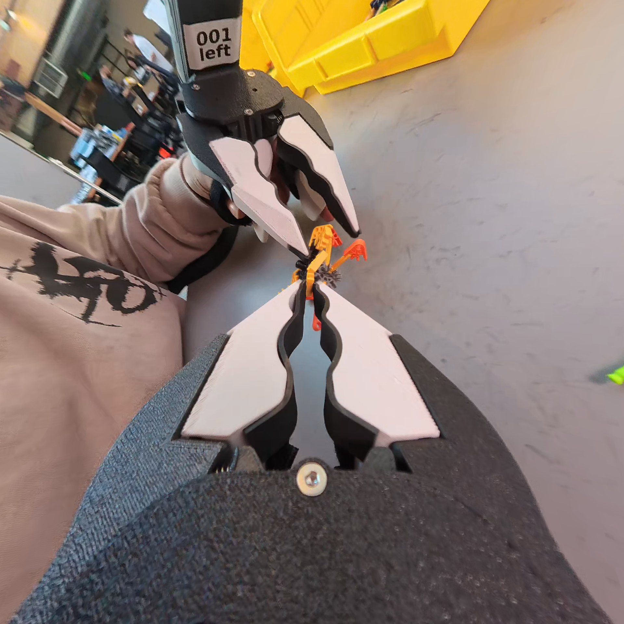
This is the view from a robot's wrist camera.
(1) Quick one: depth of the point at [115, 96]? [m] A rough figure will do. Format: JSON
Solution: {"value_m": 3.48}
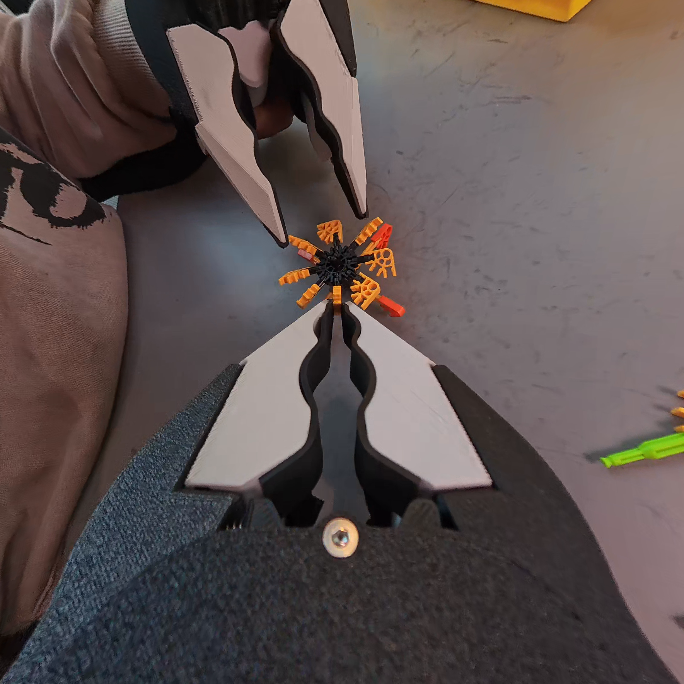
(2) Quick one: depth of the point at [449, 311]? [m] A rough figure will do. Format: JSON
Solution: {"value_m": 0.16}
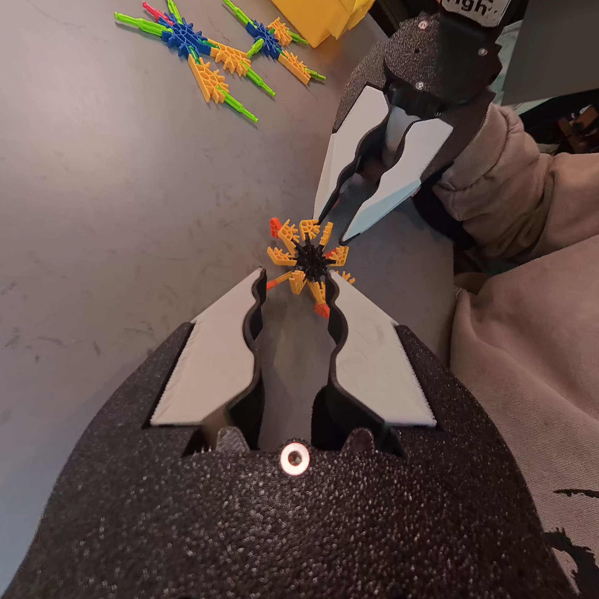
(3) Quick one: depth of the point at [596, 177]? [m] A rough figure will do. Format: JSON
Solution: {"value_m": 0.27}
